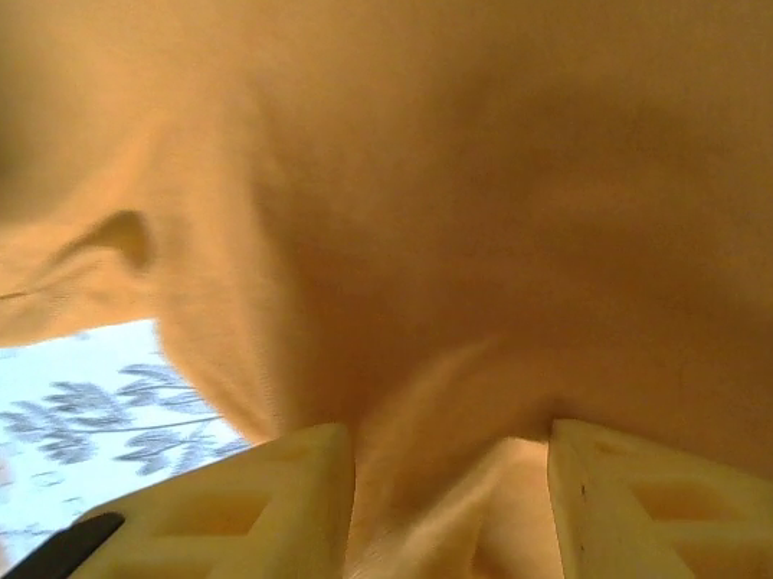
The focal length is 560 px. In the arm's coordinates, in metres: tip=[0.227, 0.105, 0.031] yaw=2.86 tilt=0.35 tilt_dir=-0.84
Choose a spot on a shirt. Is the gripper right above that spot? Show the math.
Shirt: pixel (441, 392)
Spot straight below the gripper: (472, 403)
Error right in the image ≈ -0.007 m
Error up in the image ≈ 0.000 m
Image right, in the arm's axes = (cos(yaw), sin(yaw)) = (cos(2.86), sin(2.86)) = (-0.961, 0.278)
Image up, in the arm's axes = (-sin(yaw), cos(yaw)) = (-0.278, -0.961)
Move = error right · image right + error up · image up = -0.007 · (-0.961, 0.278) + 0.000 · (-0.278, -0.961) = (0.007, -0.002) m
Target = tip + move = (0.227, 0.105) + (0.007, -0.002) = (0.234, 0.103) m
Length of the move = √(0.007² + (-0.002)²) = 0.007 m
Lined up (within 0.02 m)? 0.007 < 0.02, so yes
